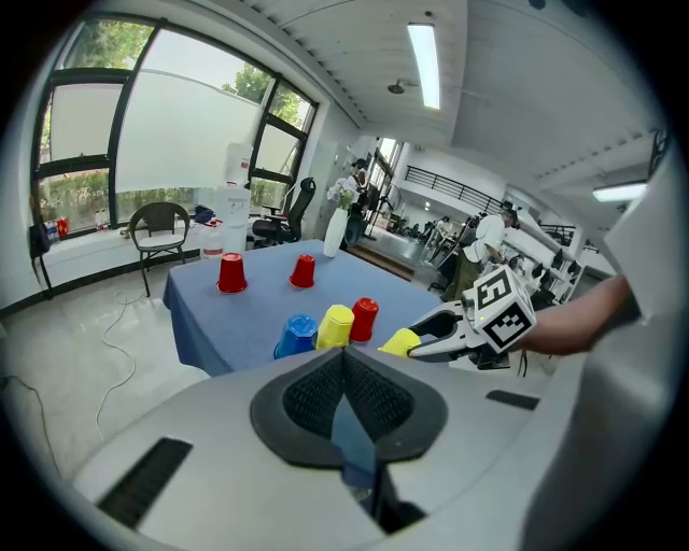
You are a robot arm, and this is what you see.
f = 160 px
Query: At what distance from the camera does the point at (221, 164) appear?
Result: Maybe 1.60 meters.
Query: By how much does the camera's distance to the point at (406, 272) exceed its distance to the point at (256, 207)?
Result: Roughly 0.57 meters farther from the camera.
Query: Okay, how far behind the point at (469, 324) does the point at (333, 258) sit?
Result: Estimated 0.52 meters.
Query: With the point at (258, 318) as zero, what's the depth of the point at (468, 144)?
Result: 1.78 meters farther.
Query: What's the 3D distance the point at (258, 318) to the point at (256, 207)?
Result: They're about 2.82 meters apart.
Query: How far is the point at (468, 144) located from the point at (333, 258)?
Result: Estimated: 3.56 meters.
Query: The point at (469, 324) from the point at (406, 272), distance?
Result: Around 3.10 meters.
